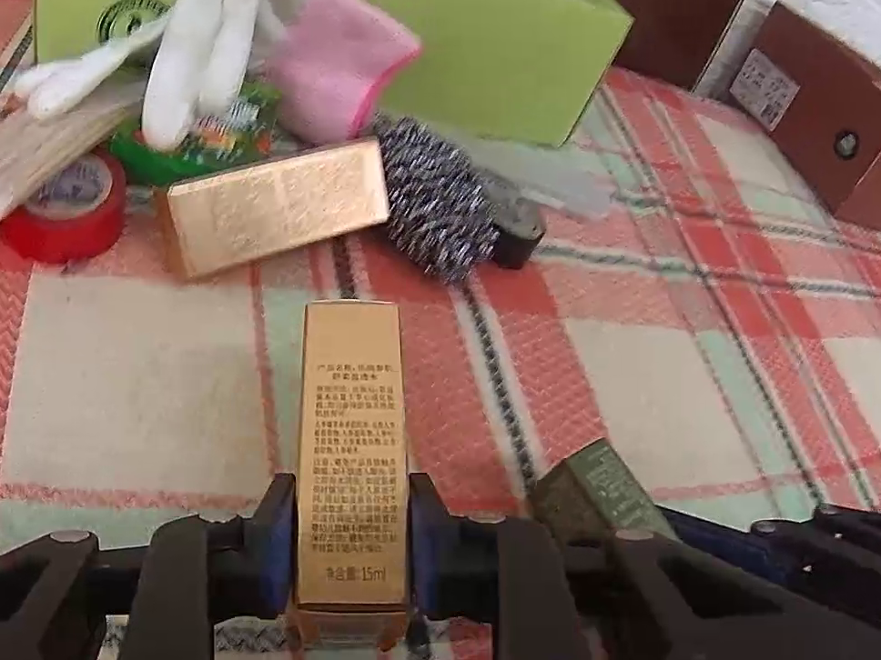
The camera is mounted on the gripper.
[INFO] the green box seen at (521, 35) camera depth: 29 centimetres
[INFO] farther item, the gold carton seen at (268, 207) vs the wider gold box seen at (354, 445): the gold carton
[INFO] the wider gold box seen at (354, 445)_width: 2 centimetres
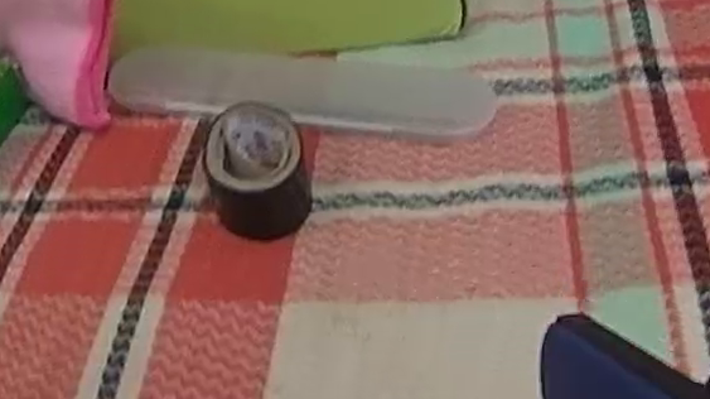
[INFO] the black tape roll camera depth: 27 centimetres
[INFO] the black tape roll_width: 3 centimetres
